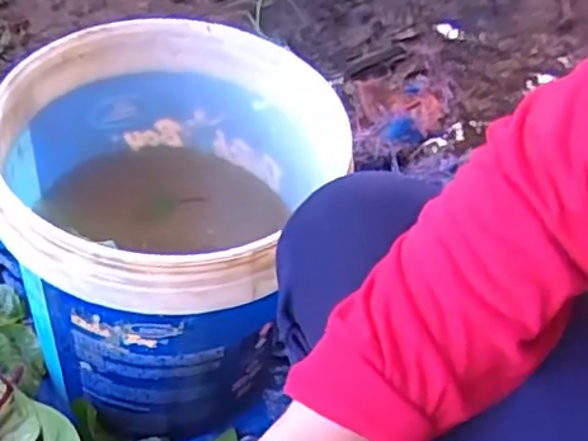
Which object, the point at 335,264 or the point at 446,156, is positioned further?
the point at 446,156

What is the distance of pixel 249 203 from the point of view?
759 mm

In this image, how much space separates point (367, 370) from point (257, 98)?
399 millimetres

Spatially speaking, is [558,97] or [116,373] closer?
[558,97]

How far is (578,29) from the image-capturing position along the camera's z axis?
4.506 feet

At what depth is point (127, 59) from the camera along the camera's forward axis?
68.8cm

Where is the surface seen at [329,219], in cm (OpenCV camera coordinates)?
(2.1, 0.0, 47.8)

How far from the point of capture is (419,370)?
375 millimetres

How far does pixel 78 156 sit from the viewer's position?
28.87 inches

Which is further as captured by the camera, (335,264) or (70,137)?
(70,137)

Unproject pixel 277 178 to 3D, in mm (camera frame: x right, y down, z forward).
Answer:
(-19, -41, 733)

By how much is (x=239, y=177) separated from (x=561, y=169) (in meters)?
0.446

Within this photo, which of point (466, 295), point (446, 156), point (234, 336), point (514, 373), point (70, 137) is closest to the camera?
point (466, 295)

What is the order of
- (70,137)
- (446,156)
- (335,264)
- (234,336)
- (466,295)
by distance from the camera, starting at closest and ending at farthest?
(466,295)
(335,264)
(234,336)
(70,137)
(446,156)

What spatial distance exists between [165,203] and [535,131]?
1.492ft

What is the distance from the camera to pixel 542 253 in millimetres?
373

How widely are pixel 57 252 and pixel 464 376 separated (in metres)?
0.278

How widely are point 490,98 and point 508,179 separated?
866 mm

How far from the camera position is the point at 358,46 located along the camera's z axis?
1.255 meters

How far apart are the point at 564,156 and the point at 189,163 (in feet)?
1.547

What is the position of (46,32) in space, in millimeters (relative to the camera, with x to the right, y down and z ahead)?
(-408, -310, 1164)

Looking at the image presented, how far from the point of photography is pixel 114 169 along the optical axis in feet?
2.473

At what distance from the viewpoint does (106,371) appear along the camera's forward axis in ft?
2.008
